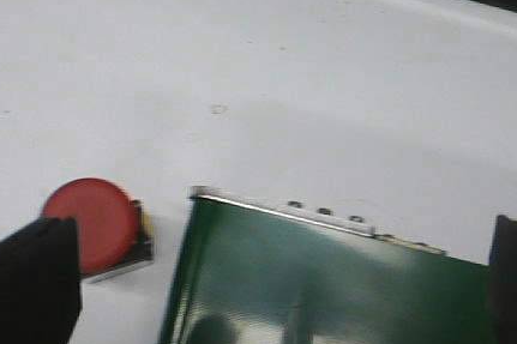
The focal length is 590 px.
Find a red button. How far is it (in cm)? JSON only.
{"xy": [102, 209], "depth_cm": 24.2}
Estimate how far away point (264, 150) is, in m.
0.333
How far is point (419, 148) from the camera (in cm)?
34.7
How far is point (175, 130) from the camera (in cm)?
33.1
